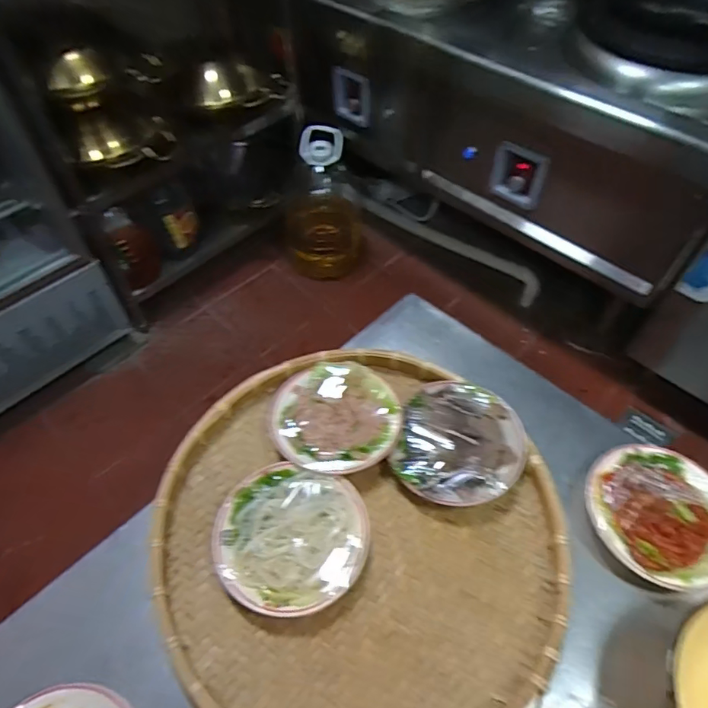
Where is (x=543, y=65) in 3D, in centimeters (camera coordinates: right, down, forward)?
(40.2, -61.3, 106.1)

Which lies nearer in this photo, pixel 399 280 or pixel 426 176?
pixel 426 176

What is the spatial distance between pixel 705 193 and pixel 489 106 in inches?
19.68

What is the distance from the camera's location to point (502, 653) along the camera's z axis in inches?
18.21

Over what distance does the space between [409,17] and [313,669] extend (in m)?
1.278

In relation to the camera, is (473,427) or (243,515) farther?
(473,427)

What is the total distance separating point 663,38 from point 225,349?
47.77 inches

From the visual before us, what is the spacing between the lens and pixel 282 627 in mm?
471

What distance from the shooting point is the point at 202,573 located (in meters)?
0.490

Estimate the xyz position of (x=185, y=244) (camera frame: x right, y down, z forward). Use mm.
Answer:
(-442, -287, 1311)

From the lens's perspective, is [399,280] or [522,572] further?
[399,280]

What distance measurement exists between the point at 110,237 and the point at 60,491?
0.573 m

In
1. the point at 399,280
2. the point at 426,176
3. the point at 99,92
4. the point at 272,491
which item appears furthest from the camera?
the point at 399,280

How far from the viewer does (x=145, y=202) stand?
46.15 inches

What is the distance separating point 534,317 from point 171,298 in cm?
106.4

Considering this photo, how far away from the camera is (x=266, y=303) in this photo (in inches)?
58.55

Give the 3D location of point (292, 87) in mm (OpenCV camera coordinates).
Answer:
(-158, -688, 1288)

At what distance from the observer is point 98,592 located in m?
0.490

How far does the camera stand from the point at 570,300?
4.785ft

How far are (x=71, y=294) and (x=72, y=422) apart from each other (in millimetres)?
288

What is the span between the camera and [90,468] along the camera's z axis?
1.151m

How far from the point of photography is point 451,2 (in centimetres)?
114.5

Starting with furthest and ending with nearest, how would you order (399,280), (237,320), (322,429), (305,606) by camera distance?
(399,280)
(237,320)
(322,429)
(305,606)
